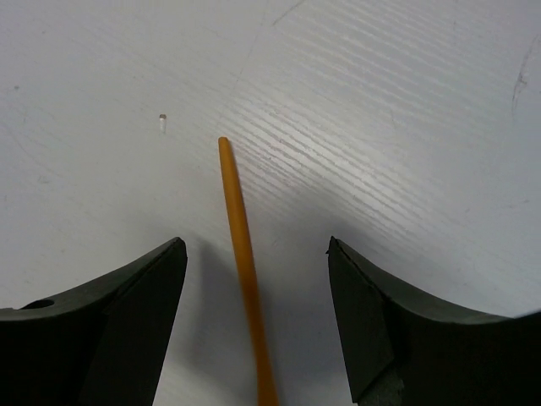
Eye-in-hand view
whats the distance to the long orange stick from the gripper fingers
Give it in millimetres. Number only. 57
